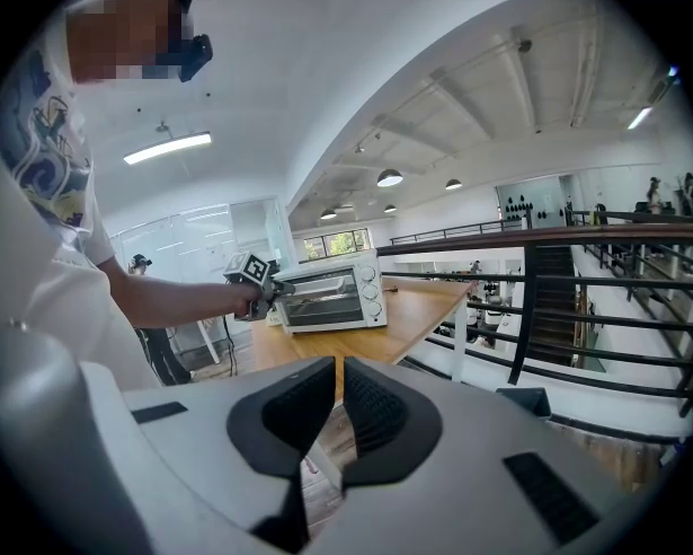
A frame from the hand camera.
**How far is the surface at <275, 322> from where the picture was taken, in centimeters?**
85.1

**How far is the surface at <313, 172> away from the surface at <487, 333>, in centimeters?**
258.9

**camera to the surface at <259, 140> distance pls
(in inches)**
97.6

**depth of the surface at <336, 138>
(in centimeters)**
144.7

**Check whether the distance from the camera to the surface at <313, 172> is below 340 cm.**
yes

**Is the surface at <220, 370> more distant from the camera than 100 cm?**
yes

